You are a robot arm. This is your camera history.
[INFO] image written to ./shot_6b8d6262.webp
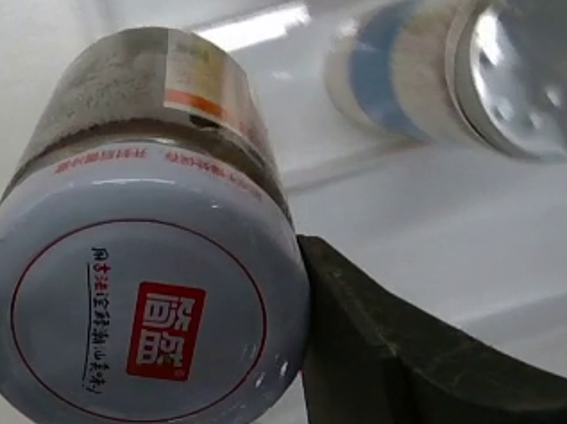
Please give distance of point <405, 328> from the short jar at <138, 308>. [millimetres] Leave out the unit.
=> 43
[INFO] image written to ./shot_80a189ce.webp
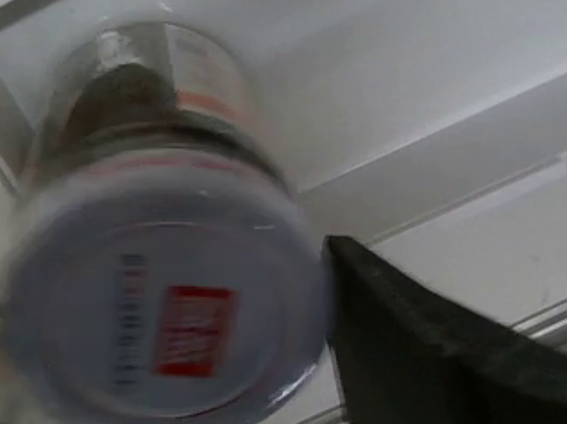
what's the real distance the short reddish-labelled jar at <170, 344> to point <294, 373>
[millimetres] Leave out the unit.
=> 24
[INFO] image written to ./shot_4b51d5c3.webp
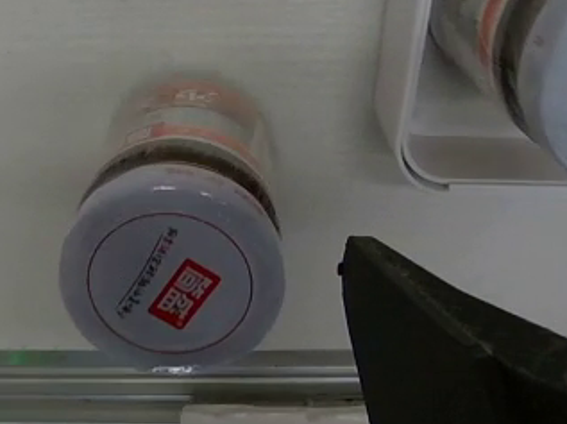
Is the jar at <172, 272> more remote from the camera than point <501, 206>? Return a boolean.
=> False
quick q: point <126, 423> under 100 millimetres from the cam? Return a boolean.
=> False
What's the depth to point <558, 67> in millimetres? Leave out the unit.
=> 158
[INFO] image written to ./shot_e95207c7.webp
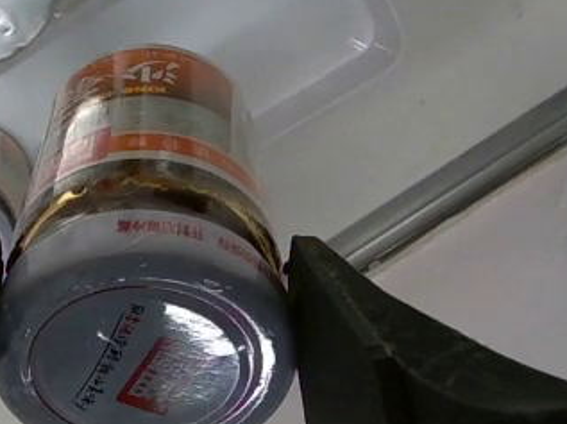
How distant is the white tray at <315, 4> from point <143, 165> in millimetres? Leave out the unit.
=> 244
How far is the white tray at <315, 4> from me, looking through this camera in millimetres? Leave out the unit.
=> 359
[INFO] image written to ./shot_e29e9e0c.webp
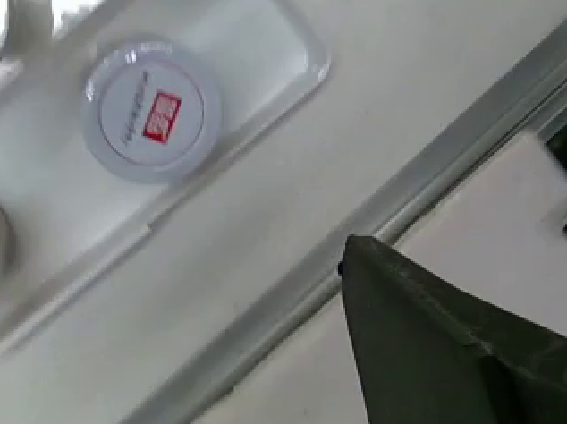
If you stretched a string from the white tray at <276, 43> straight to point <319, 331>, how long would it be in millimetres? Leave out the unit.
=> 176
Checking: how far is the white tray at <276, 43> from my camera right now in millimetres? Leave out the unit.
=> 392
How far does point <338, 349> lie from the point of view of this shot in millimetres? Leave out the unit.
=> 450
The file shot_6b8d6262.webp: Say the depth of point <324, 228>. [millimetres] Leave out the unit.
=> 360
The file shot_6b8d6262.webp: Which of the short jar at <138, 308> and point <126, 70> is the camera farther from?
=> point <126, 70>
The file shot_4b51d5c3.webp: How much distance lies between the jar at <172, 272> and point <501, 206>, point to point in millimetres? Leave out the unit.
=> 155
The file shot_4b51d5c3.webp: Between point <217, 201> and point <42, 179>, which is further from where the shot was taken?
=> point <42, 179>
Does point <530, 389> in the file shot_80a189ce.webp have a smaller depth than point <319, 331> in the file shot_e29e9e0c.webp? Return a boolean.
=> True
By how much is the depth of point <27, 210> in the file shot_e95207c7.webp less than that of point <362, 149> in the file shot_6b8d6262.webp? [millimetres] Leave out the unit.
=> 214
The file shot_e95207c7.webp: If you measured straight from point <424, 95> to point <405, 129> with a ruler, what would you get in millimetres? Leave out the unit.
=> 21
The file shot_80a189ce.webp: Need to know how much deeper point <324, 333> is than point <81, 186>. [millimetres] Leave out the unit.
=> 21
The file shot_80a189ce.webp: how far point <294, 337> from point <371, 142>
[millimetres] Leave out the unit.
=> 112
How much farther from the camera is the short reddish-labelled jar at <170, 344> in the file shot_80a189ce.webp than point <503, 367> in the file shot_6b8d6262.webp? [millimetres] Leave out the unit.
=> 40
